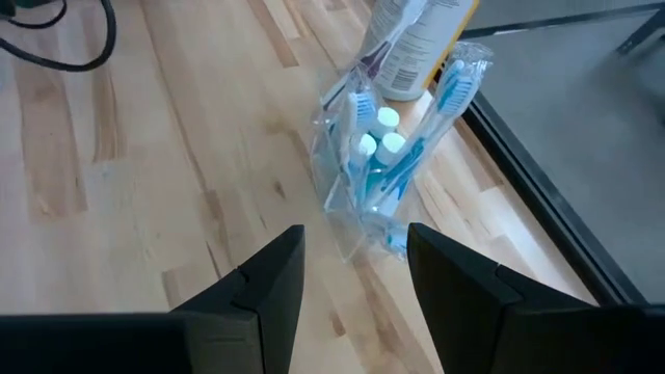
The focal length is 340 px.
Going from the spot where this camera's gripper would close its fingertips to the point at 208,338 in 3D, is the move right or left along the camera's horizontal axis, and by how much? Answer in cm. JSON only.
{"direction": "left", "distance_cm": 2.5}

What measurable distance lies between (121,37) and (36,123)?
14.4 centimetres

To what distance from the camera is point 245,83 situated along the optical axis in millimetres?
414

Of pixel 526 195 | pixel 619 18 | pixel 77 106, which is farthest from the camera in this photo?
pixel 619 18

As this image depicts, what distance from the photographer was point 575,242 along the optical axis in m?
0.381

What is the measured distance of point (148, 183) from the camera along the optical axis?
32.9 cm

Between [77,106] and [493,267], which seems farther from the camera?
[77,106]

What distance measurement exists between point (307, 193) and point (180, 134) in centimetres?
15.0

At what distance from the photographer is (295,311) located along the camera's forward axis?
0.089 metres

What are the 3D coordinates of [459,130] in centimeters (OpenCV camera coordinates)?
(17.2, -7.3, 45.2)

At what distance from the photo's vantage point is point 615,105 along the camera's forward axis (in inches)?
80.05

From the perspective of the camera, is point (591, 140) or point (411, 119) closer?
point (411, 119)

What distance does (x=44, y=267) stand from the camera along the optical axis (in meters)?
0.276

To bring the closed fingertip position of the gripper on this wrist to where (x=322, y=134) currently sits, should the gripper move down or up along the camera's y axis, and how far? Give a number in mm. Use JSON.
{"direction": "up", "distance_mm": 76}

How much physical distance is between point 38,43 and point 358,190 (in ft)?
1.330

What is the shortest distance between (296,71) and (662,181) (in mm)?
2276

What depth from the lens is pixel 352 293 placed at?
1.045 feet

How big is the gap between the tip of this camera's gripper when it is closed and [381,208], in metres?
0.205

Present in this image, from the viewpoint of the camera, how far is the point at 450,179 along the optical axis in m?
0.408

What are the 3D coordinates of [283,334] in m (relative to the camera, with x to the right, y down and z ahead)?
(-0.011, 0.034, 0.076)

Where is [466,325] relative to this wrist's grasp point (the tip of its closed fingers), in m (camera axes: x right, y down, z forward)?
(0.020, 0.013, -0.034)

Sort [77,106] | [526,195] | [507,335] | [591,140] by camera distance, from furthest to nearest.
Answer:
[591,140], [526,195], [77,106], [507,335]

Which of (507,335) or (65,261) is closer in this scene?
(507,335)

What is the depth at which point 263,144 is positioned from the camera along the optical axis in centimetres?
37.7

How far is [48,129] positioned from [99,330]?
0.401 m

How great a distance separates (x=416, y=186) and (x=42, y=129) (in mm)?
394

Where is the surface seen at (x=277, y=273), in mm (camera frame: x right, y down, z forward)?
(-11, 19, 71)
